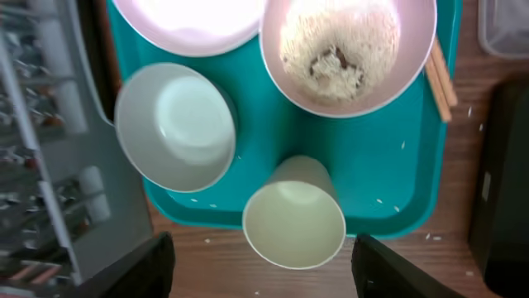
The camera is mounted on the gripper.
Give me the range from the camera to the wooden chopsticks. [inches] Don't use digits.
eight inches
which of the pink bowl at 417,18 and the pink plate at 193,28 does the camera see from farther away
the pink plate
